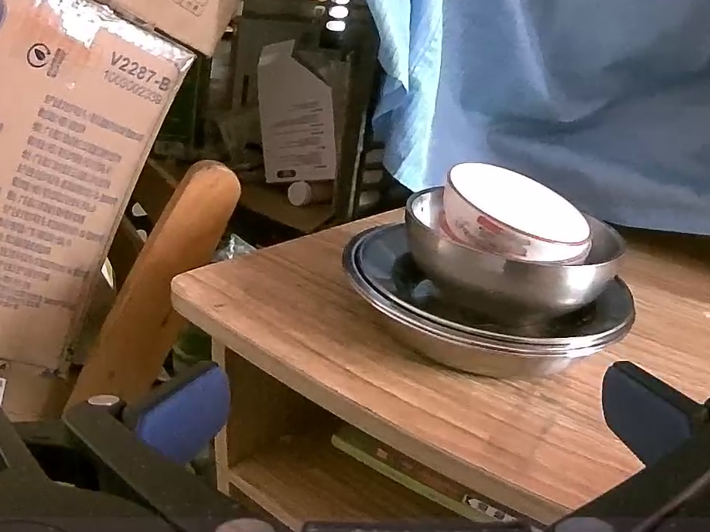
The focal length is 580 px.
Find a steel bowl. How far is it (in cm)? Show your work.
Location: (506, 289)
Edge pixels: (408, 242), (609, 281)
Size in the image = √((609 - 408)² + (281 - 242)²) = 205 px
Physical size ≈ 10.8 cm
Depth = focal length × physical size / size in the image = 580 × 10.8 / 205 = 30.6 cm
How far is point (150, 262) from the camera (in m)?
0.392
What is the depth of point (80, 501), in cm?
5.6
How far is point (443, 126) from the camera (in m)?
0.528
